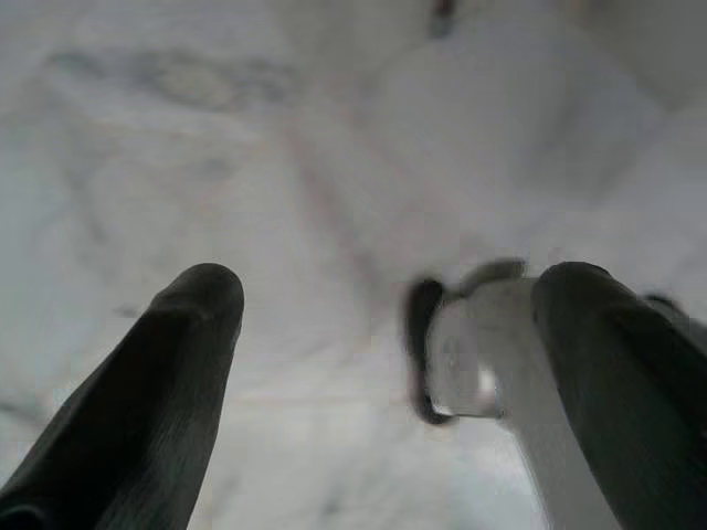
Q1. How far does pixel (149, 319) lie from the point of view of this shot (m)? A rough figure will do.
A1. 0.07 metres.

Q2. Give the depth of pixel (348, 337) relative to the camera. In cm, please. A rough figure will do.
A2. 61 centimetres.

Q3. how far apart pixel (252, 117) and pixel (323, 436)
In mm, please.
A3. 454 millimetres.

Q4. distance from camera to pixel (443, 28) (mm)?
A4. 559 millimetres.

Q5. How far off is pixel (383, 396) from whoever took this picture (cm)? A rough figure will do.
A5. 61 centimetres.

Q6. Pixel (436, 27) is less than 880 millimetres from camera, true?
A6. Yes.

